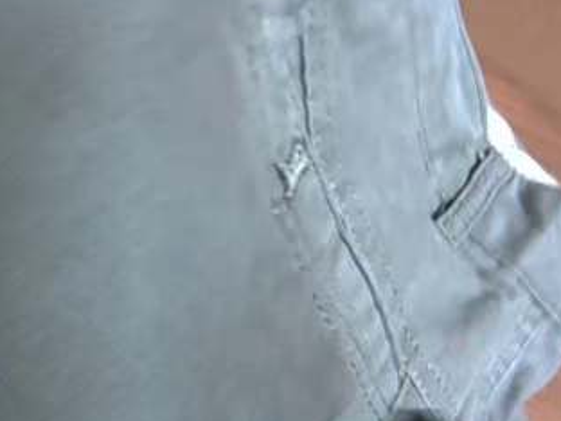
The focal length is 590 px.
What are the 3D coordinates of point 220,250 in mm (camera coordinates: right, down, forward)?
(-29, 19, 278)

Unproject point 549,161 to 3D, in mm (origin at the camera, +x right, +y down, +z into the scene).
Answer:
(187, -35, 456)

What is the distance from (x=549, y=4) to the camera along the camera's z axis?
39.6 cm

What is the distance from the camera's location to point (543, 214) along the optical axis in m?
0.430

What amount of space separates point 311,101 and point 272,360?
0.471 ft

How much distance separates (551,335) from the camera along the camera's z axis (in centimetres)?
39.6

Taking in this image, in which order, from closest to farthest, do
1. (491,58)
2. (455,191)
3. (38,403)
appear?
(38,403) → (455,191) → (491,58)

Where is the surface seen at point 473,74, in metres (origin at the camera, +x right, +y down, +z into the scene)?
(0.125, -0.090, 0.417)

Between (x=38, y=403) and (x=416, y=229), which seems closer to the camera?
(x=38, y=403)

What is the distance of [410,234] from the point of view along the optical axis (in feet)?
1.169

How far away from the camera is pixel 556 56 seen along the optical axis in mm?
426

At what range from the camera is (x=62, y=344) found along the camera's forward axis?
217 millimetres

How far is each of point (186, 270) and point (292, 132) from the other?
0.338 ft

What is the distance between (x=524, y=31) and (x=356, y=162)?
6.13 inches

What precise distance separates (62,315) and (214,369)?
76 millimetres

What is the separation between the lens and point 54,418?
207 millimetres

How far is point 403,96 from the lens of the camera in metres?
0.380

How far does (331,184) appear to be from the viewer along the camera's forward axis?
0.327 m

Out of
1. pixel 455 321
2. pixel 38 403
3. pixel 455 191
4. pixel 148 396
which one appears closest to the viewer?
pixel 38 403

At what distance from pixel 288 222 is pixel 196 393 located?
101mm

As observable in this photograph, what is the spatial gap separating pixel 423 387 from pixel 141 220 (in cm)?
17.4

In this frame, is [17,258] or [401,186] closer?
[17,258]

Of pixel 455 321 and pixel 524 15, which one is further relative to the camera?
pixel 524 15
